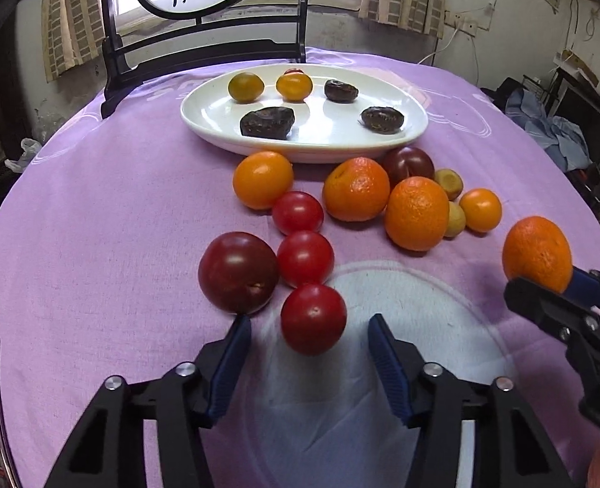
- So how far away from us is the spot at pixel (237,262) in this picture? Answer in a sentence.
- The z-distance from the camera to the spot at pixel (237,262) is 10.9 cm.
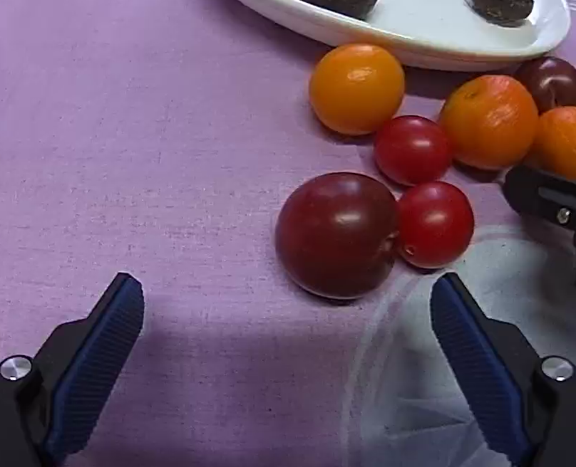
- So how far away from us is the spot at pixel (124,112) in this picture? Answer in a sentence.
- The z-distance from the camera to the spot at pixel (124,112) is 17.2 cm.
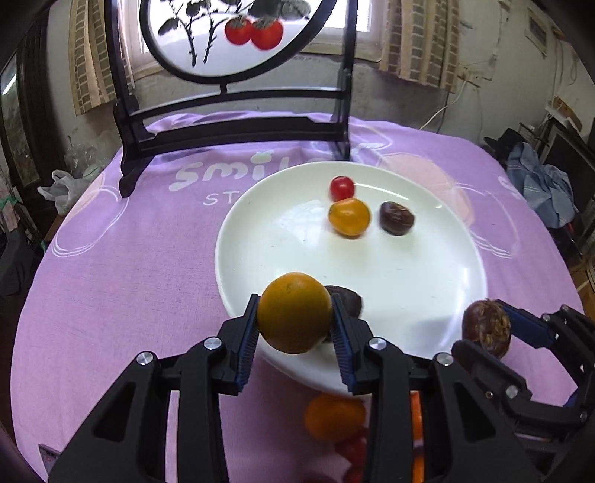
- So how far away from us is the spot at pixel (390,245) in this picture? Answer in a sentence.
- The z-distance from the camera to the spot at pixel (390,245) is 22.3 cm.
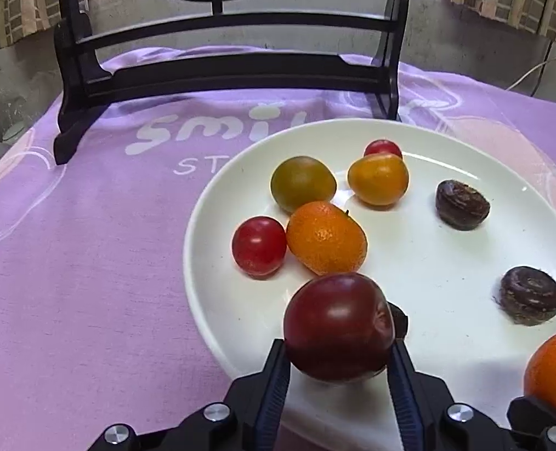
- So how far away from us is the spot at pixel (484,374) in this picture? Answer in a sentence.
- The z-distance from the camera to the spot at pixel (484,374) is 14.1 cm.
